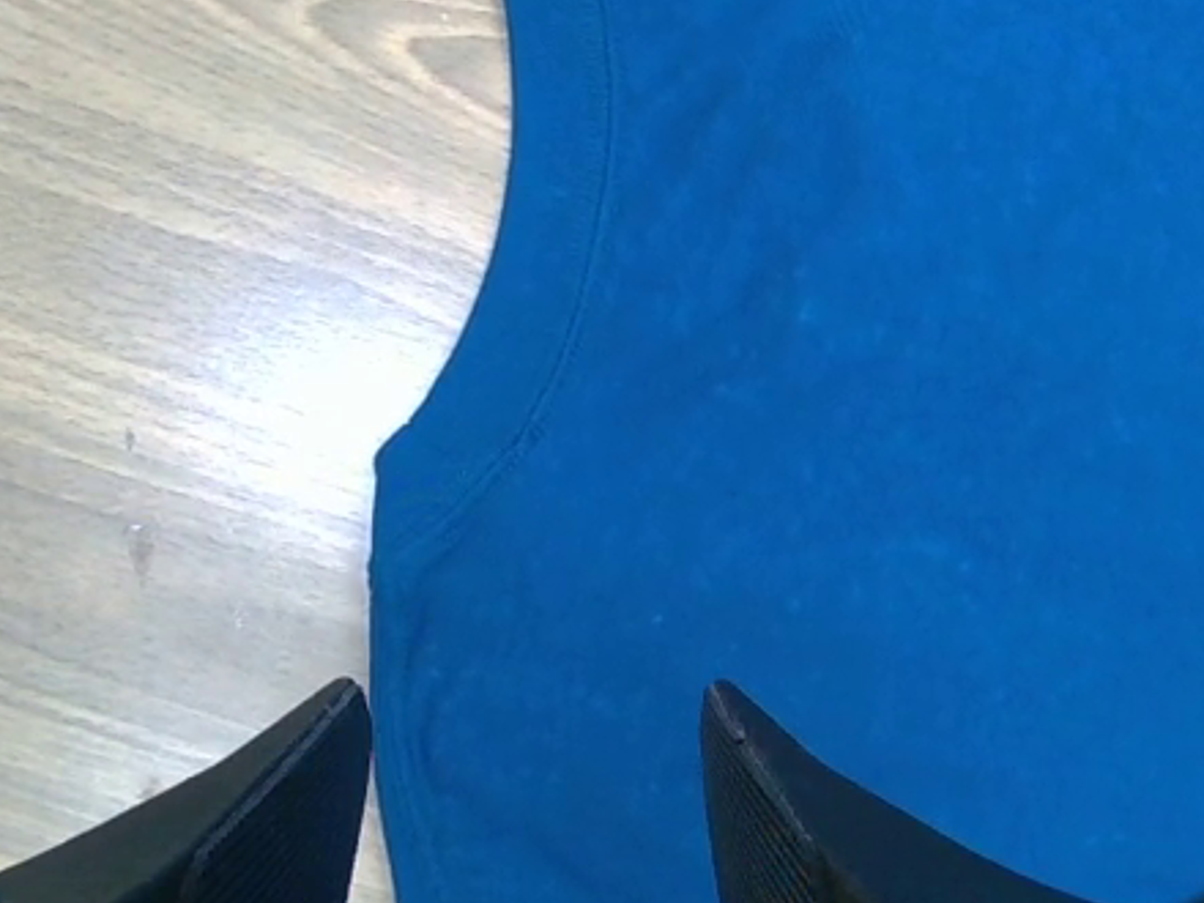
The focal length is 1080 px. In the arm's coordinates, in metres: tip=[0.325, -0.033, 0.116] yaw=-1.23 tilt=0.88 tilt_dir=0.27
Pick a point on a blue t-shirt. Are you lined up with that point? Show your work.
Blue t-shirt: at (945, 368)
Where the gripper would land if it went straight down: (511, 653)
Offset right in the picture: about 0.103 m
Offset up in the picture: about 0.065 m
Picture right, in the arm's axes = (cos(yaw), sin(yaw)) = (cos(-1.23), sin(-1.23)) = (0.334, -0.942)
Picture up, in the arm's axes = (-sin(yaw), cos(yaw)) = (0.942, 0.334)
Move = offset right * picture right + offset up * picture up = 0.103 * (0.334, -0.942) + 0.065 * (0.942, 0.334) = (0.096, -0.075) m
Target = tip + move = (0.325, -0.033) + (0.096, -0.075) = (0.421, -0.108) m
Length of the move = sqrt(0.096^2 + (-0.075)^2) = 0.122 m
Lined up (within 0.02 m)? 0.122 >= 0.02, so no
